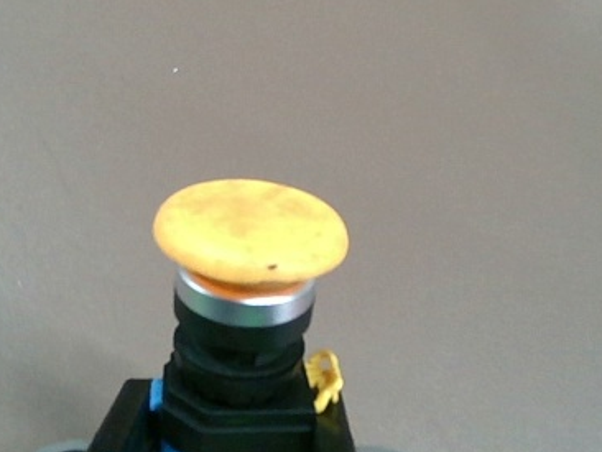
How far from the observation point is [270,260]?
117 millimetres

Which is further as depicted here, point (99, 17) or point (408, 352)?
point (99, 17)

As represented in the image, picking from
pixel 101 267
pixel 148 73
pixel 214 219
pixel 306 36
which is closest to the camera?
pixel 214 219

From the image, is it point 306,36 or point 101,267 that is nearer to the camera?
point 101,267

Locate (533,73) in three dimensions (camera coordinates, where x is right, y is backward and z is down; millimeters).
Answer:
(135, -373, -89)

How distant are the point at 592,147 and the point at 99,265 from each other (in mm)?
268

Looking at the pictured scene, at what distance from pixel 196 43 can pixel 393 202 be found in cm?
13.8

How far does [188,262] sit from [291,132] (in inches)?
8.53

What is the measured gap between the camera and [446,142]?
341 mm

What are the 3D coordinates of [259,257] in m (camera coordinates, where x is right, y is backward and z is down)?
(-0.008, -0.117, 0.006)

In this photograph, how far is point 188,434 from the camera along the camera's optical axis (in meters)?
0.13

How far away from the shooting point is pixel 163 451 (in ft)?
0.45

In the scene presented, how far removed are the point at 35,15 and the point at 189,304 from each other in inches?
10.87

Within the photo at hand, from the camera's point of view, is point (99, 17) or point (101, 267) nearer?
point (101, 267)

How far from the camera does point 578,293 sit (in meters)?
0.32

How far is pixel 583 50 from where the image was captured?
0.39 meters

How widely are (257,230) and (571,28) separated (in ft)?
1.13

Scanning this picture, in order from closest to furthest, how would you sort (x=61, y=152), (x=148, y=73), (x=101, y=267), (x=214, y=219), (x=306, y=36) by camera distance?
1. (x=214, y=219)
2. (x=101, y=267)
3. (x=61, y=152)
4. (x=148, y=73)
5. (x=306, y=36)

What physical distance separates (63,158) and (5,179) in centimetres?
2.8

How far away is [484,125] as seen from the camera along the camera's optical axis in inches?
13.79

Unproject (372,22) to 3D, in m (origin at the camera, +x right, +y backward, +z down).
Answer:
(0.042, -0.370, -0.119)

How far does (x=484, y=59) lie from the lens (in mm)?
371

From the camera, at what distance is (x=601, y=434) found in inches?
11.25
